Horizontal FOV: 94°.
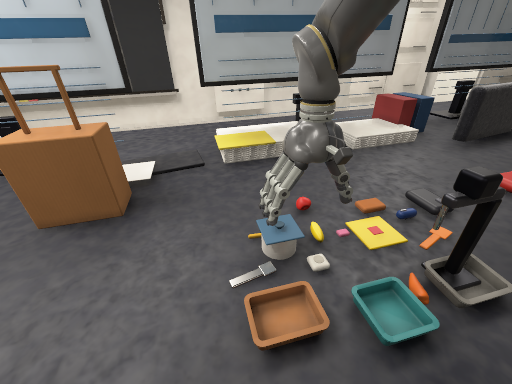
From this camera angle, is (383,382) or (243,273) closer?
(383,382)

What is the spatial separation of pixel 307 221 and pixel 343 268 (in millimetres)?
212

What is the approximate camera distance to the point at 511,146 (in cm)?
133.5

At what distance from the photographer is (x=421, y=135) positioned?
1.544m

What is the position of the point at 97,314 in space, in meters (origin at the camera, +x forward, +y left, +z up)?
(0.538, 0.357, -0.276)

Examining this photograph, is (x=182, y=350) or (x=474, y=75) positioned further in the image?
(x=474, y=75)

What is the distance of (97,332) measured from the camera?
0.502 meters

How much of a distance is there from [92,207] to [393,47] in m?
1.851

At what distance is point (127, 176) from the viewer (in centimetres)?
105.9

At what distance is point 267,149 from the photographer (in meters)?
1.262

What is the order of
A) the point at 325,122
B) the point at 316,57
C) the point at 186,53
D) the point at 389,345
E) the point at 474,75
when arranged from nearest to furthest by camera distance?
the point at 316,57, the point at 325,122, the point at 389,345, the point at 474,75, the point at 186,53

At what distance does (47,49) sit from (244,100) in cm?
379.8

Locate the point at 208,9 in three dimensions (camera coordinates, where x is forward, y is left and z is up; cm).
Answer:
(117.9, 23.5, 90.3)

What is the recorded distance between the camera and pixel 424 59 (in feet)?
14.264

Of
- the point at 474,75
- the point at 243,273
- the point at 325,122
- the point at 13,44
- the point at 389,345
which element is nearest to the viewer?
the point at 325,122

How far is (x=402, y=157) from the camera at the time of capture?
49.10 inches

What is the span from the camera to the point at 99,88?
1.176m

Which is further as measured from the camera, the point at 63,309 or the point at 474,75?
the point at 474,75

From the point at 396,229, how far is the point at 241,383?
62.1cm

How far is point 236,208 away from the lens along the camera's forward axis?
885 millimetres

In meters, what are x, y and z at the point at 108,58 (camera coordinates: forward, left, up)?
(1.128, 0.698, 0.632)

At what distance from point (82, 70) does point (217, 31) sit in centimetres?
67.8

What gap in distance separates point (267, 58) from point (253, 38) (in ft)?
0.407
